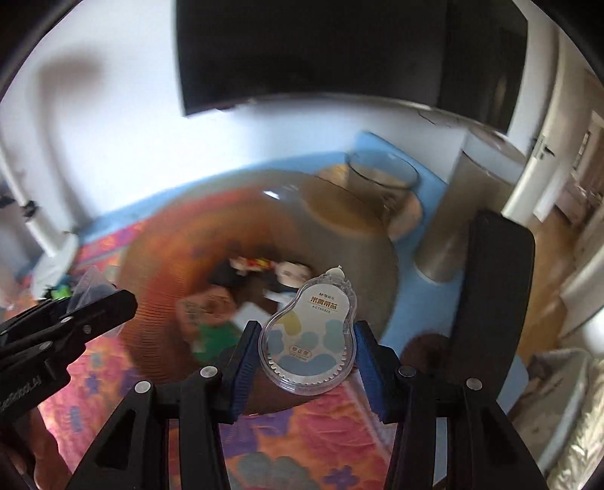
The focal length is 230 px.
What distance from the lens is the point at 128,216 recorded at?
0.32 m

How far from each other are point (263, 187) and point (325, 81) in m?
0.19

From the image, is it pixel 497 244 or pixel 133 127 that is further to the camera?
pixel 133 127

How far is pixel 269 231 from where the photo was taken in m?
0.30

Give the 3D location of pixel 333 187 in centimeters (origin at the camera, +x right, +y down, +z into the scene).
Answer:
(3.5, -9.5, 27.2)

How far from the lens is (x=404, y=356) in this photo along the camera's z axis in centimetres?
21.6

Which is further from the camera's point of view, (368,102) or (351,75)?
(368,102)

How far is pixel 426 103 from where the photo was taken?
1.105 feet

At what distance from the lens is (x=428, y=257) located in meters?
0.27

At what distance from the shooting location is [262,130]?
0.38m

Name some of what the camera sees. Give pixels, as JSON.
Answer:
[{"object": "clear pear-shaped correction tape refill", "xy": [312, 339]}]

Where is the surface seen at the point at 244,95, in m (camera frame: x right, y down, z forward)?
(-0.080, -0.229, 0.243)

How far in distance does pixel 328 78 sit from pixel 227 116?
7.40 inches

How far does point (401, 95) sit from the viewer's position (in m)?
0.31

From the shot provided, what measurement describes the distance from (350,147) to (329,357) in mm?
509

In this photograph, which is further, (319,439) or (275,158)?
(275,158)

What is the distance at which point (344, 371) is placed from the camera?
100 millimetres

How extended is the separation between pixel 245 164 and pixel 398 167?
0.29m
